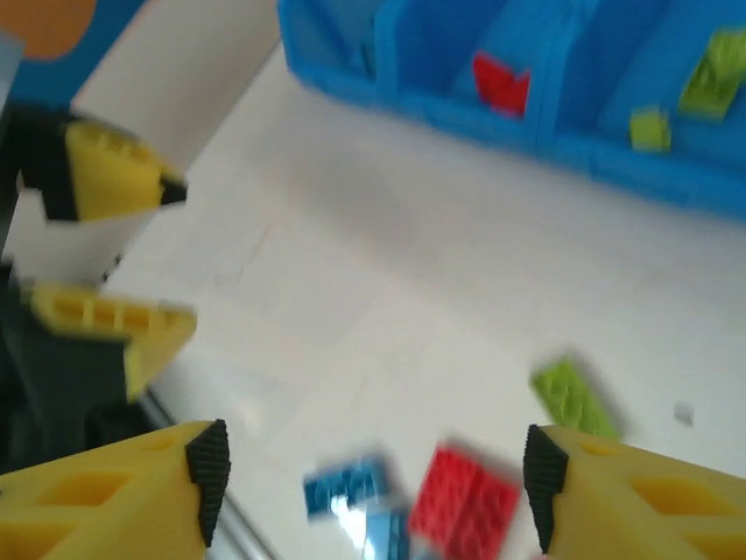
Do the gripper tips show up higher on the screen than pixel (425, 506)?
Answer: Yes.
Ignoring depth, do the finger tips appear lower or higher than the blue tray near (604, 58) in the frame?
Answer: Lower.
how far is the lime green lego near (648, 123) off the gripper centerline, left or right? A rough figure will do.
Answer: 20cm to the right.
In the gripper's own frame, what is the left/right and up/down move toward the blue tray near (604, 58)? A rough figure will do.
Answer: 17cm to the right, then 7cm up.
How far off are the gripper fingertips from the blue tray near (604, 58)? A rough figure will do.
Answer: 37cm.
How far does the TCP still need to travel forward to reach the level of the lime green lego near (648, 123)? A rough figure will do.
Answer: 29cm.
